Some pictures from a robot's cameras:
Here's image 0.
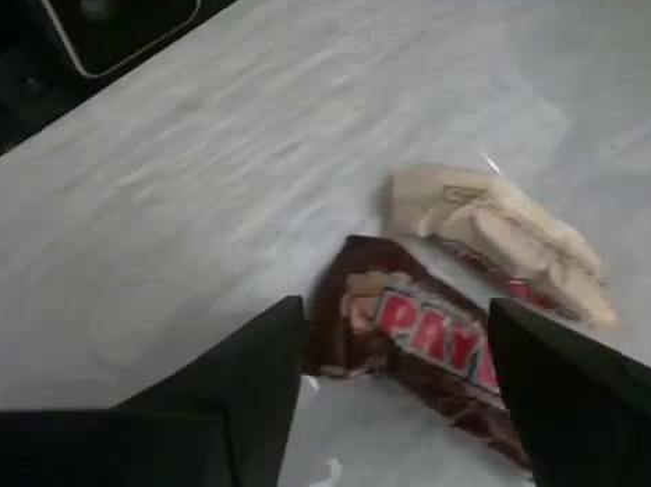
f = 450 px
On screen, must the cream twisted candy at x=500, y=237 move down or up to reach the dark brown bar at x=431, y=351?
Down.

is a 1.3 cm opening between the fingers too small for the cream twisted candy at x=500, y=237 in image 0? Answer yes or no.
Yes.

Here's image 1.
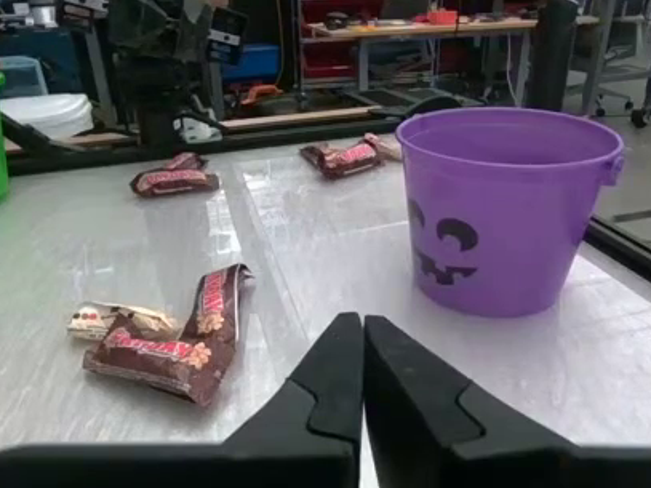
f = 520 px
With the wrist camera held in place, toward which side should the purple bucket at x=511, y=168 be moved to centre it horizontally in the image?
Left.

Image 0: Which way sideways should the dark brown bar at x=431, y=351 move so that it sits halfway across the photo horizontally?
Left.

